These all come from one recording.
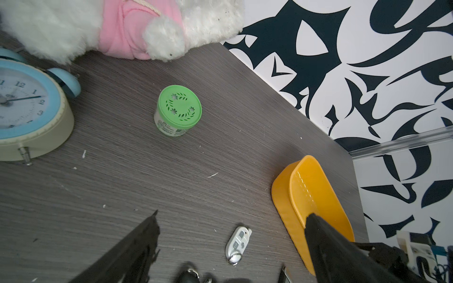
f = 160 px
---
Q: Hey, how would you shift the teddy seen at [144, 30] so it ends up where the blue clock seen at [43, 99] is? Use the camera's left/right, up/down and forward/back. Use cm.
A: 7.7 to the left, 9.2 down, 4.3 back
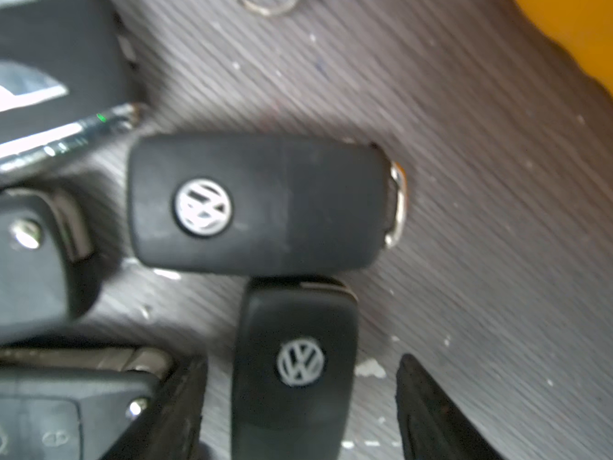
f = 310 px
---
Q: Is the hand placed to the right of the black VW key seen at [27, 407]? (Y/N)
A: Y
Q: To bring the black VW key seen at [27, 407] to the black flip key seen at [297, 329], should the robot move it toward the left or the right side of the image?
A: right
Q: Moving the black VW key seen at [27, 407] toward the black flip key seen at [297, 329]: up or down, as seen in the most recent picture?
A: up
